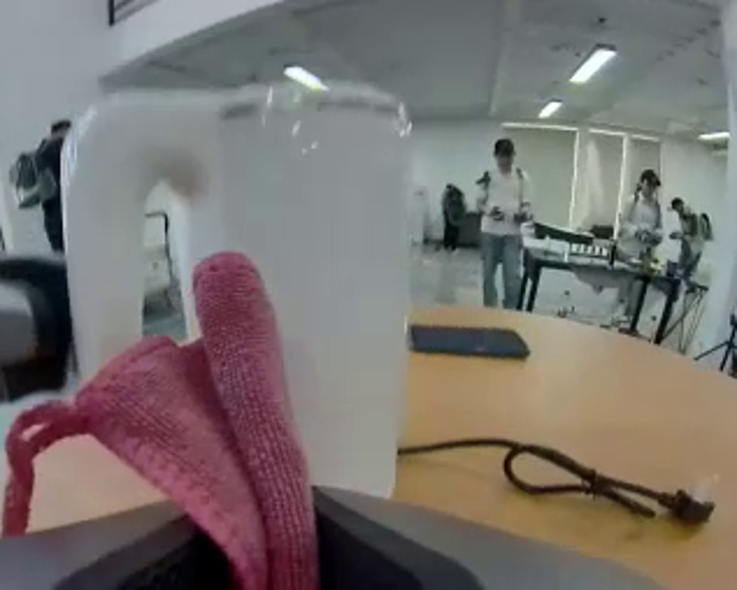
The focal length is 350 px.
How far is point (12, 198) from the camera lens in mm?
1956

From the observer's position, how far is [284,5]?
7.133 ft

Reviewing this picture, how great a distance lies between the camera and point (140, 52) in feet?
8.018

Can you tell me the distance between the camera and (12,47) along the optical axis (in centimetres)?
166.7

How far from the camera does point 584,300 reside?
2.589 metres

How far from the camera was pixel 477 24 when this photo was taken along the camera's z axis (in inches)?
114.98

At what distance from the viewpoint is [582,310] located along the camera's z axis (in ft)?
8.674

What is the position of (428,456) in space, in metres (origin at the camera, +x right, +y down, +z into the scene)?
(0.058, 0.143, 0.303)

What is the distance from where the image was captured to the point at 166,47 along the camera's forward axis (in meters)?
2.440

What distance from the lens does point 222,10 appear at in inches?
86.11
